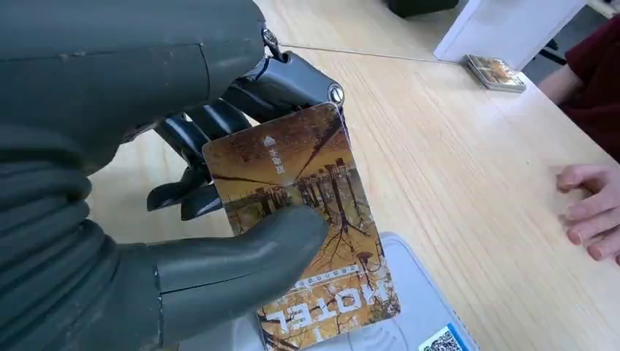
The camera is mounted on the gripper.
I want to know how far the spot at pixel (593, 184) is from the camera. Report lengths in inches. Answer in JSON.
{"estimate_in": 12.1}

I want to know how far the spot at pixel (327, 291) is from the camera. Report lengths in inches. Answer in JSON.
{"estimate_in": 4.8}

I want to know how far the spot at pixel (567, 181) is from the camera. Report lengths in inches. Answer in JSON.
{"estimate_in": 11.9}

